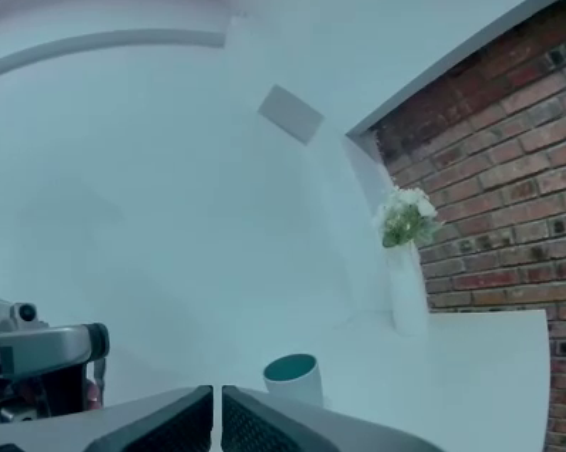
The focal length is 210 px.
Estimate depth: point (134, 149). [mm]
514 mm

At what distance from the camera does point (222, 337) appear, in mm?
482 mm

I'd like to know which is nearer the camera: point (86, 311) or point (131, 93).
point (86, 311)

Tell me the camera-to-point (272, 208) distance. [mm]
703 mm

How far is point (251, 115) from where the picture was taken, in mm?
802 mm

